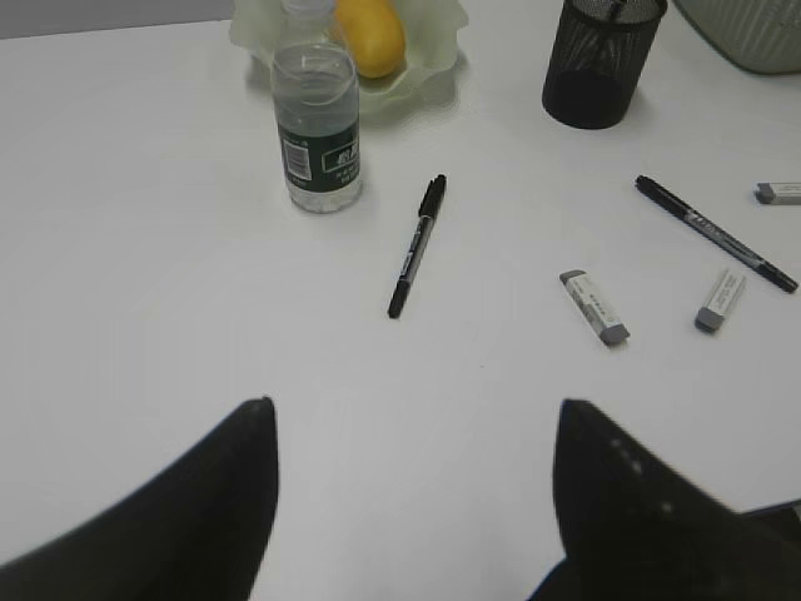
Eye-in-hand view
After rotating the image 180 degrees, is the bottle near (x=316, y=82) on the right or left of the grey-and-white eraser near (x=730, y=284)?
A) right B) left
A
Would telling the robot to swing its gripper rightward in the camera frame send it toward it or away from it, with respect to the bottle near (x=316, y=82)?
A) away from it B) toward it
A
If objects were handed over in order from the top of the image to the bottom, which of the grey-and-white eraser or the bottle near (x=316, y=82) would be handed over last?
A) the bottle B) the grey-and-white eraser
B
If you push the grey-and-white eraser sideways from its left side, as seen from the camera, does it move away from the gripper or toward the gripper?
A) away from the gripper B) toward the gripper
A
